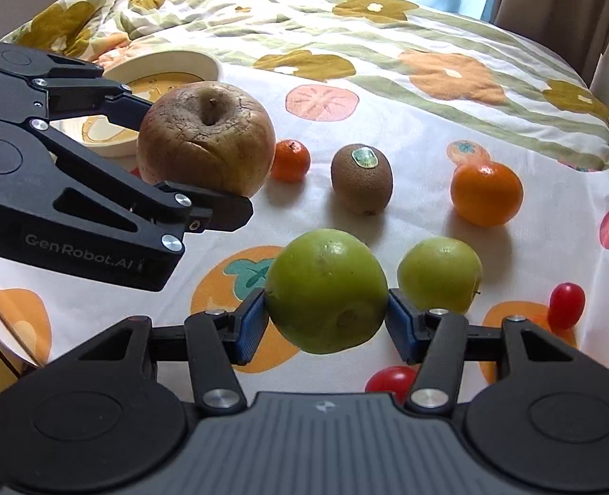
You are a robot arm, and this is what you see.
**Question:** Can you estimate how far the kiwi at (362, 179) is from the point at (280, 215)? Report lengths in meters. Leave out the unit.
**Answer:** 0.071

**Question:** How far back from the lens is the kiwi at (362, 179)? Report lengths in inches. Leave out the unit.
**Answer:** 10.3

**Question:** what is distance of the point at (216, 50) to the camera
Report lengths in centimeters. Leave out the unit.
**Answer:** 84.2

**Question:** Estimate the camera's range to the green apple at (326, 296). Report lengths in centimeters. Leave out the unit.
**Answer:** 11.8

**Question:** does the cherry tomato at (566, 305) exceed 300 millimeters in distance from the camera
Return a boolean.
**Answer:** False

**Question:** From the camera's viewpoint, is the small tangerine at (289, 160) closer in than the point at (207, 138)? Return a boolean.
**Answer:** False

